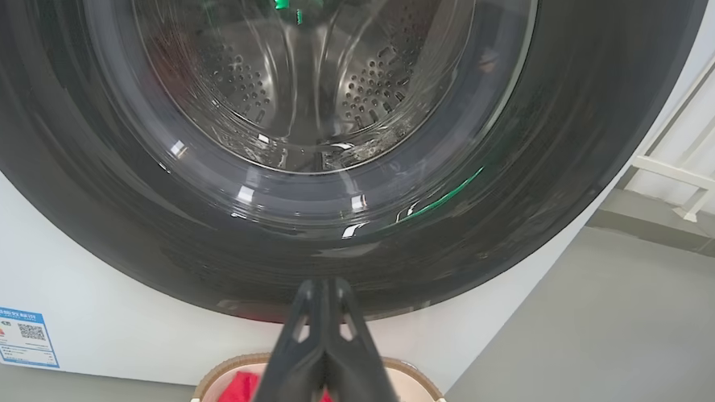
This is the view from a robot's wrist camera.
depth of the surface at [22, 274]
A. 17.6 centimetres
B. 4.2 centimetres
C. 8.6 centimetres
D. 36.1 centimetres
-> D
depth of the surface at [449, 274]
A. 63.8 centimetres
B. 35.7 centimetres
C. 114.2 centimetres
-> B
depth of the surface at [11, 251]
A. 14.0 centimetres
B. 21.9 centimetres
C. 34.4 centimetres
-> C
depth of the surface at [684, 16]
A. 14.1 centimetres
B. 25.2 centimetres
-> B
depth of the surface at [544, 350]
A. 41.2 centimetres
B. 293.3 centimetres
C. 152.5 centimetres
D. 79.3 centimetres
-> D
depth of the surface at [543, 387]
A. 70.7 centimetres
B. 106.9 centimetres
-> A
